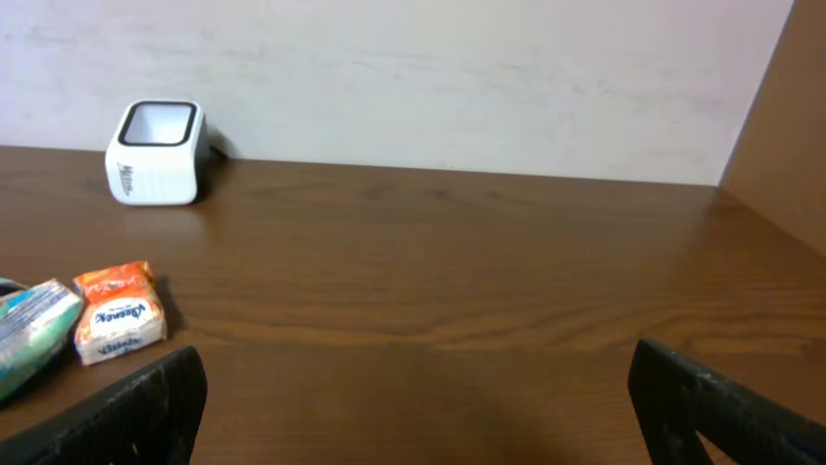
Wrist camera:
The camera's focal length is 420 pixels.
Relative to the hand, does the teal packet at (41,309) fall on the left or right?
Left.

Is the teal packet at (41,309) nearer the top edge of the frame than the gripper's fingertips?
Yes.

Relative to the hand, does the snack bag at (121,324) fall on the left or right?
Left.

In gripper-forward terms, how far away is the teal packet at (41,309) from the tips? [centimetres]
14 cm.

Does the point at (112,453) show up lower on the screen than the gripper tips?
Yes.

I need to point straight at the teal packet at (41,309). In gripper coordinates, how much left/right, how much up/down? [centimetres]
23 cm left, 8 cm down.

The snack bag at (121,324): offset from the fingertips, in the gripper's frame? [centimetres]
19 cm left, 10 cm down, 15 cm forward.

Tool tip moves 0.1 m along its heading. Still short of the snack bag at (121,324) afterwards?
Yes.

